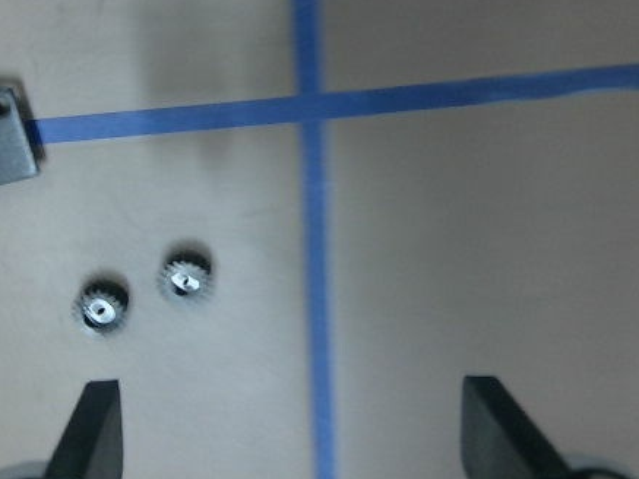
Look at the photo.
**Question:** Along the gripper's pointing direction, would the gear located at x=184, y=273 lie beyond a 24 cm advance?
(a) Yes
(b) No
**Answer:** (b)

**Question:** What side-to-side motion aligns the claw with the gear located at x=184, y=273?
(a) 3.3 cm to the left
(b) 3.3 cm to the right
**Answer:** (a)

